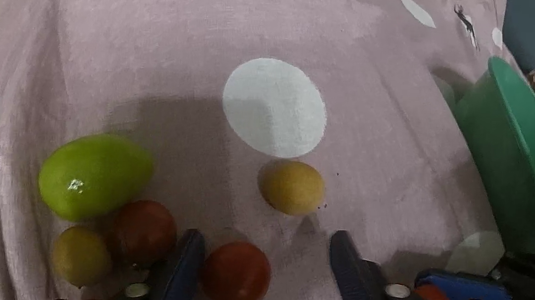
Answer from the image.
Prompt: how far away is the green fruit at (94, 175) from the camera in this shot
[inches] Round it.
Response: Approximately 4 in.

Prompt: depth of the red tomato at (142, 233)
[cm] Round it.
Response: Approximately 10 cm.

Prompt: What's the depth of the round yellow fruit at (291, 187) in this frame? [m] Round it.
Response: Approximately 0.13 m.

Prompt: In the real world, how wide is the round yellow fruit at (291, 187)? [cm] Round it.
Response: Approximately 3 cm.

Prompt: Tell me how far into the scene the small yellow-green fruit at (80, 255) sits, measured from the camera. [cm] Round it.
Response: Approximately 9 cm.

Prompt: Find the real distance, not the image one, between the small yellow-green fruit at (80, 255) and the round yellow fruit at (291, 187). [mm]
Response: Approximately 96 mm.

